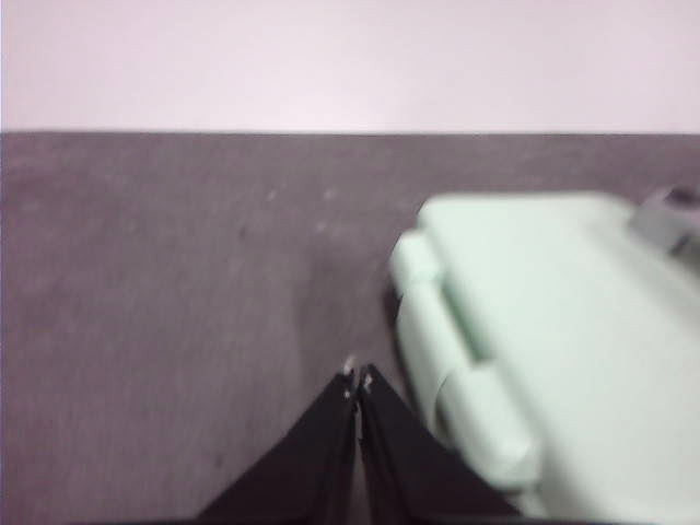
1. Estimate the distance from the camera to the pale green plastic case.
23.8 cm
